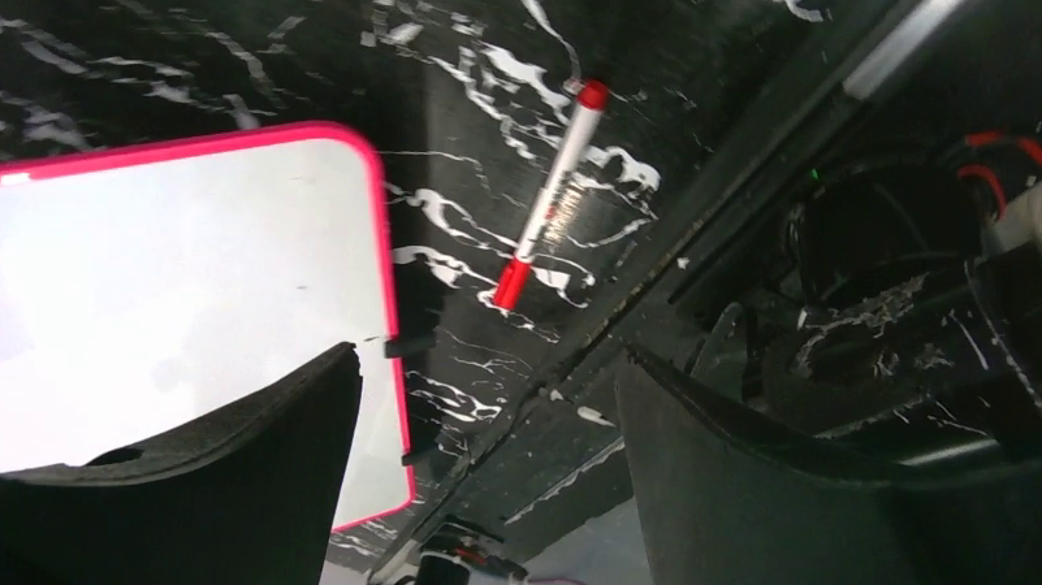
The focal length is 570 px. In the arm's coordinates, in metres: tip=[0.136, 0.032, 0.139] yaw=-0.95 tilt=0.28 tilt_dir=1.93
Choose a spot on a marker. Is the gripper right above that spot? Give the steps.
Marker: pixel (595, 94)
Going straight down, the gripper lands at: (552, 110)
Offset right in the picture ~ 0.017 m
Offset up in the picture ~ 0.014 m
Picture right, in the arm's axes = (cos(yaw), sin(yaw)) = (cos(-0.95), sin(-0.95)) = (0.582, -0.813)
Picture up, in the arm's axes = (-sin(yaw), cos(yaw)) = (0.813, 0.582)
Move = offset right * picture right + offset up * picture up = 0.017 * (0.582, -0.813) + 0.014 * (0.813, 0.582) = (0.021, -0.006) m
Target = tip + move = (0.136, 0.032) + (0.021, -0.006) = (0.157, 0.026) m
Length of the move = sqrt(0.021**2 + (-0.006)**2) = 0.022 m
Lined up (within 0.02 m)? 0.022 >= 0.02, so no
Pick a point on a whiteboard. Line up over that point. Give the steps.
Whiteboard: pixel (161, 269)
Going straight down, the gripper lands at: (552, 110)
Offset right in the picture ~ -0.149 m
Offset up in the picture ~ -0.050 m
Picture right, in the arm's axes = (cos(yaw), sin(yaw)) = (cos(-0.95), sin(-0.95)) = (0.582, -0.813)
Picture up, in the arm's axes = (-sin(yaw), cos(yaw)) = (0.813, 0.582)
Move = offset right * picture right + offset up * picture up = -0.149 * (0.582, -0.813) + (-0.050) * (0.813, 0.582) = (-0.127, 0.092) m
Target = tip + move = (0.136, 0.032) + (-0.127, 0.092) = (0.009, 0.124) m
Length of the move = sqrt((-0.127)**2 + 0.092**2) = 0.157 m
Lined up to begin with (within 0.02 m)? 0.157 >= 0.02, so no
